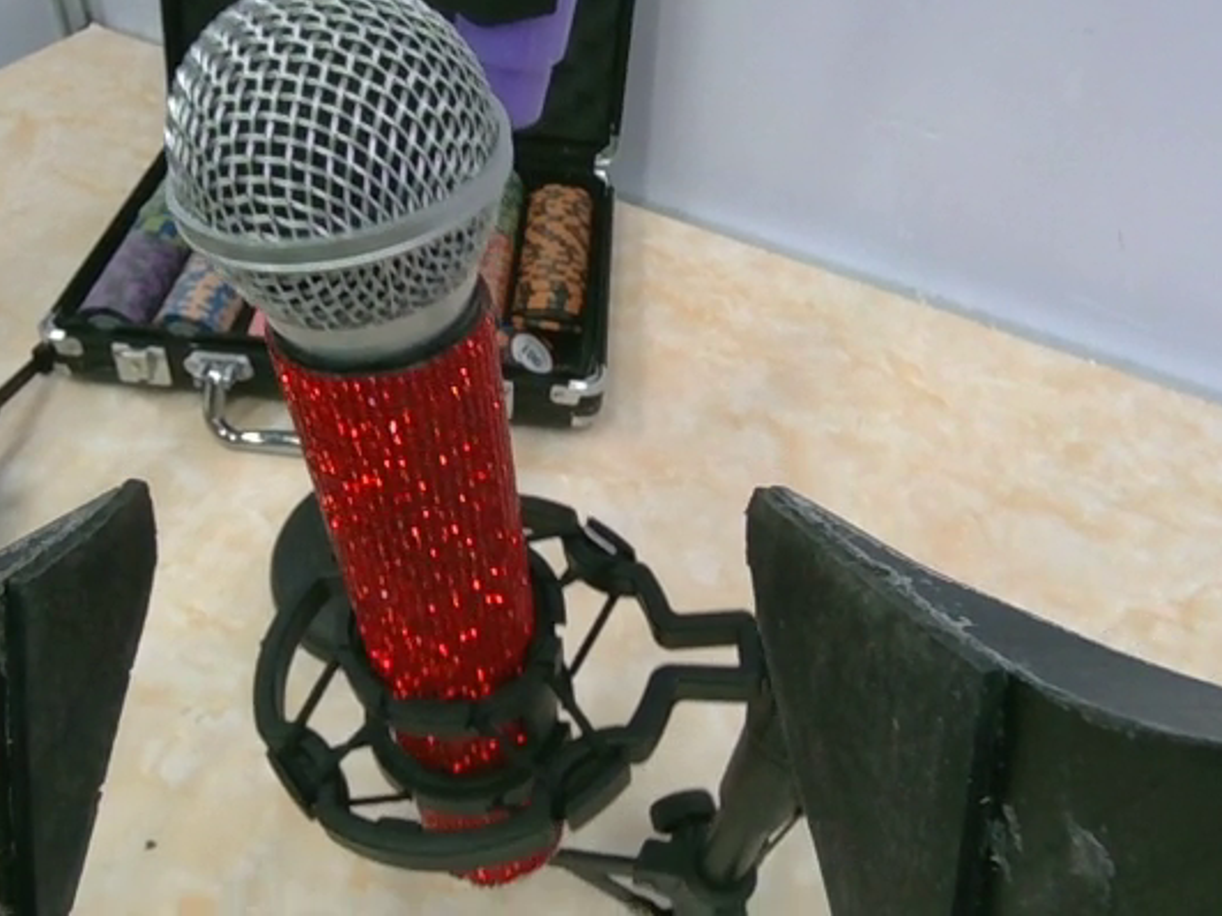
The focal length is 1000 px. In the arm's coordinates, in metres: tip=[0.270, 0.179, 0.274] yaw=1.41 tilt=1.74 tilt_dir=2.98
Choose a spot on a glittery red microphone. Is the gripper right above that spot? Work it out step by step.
Glittery red microphone: pixel (337, 127)
Going straight down, the gripper lands: below the image
Offset right in the image ≈ -0.015 m
Offset up in the image ≈ 0.020 m
Image right, in the arm's axes = (cos(yaw), sin(yaw)) = (cos(1.41), sin(1.41)) = (0.160, 0.987)
Image up, in the arm's axes = (-sin(yaw), cos(yaw)) = (-0.987, 0.160)
Move = offset right × image right + offset up × image up = -0.015 × (0.160, 0.987) + 0.020 × (-0.987, 0.160) = (-0.022, -0.012) m
Goal = tip + move = (0.270, 0.179) + (-0.022, -0.012) = (0.248, 0.167) m
Length of the move = √((-0.022)² + (-0.012)²) = 0.025 m
Lined up (within 0.02 m)? 0.025 ≥ 0.02, so no
